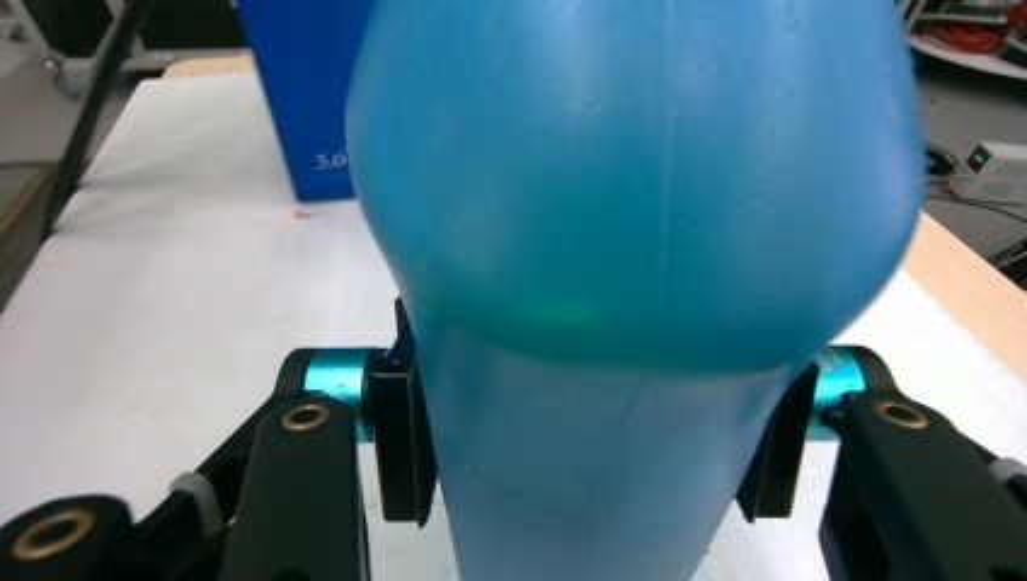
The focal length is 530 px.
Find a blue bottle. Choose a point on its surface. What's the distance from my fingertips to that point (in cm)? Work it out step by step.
Where the fingertips would meet: pixel (553, 330), depth ~ 11.2 cm
Blue bottle: pixel (640, 163), depth ~ 4.6 cm
Ahead = object depth - fingertip depth = 4.6 - 11.2 = -6.6 cm
Right of the fingertips ~ 0.2 cm
Down from the fingertips ~ -1.9 cm
Distance = sqrt(ahead**2 + right**2 + down**2) = sqrt((-6.6)**2 + 0.2**2 + (-1.9)**2) = 6.9 cm
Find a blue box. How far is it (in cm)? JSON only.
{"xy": [303, 32], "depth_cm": 26.4}
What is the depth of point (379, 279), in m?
0.293
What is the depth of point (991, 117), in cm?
227.9
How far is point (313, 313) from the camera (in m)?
0.275
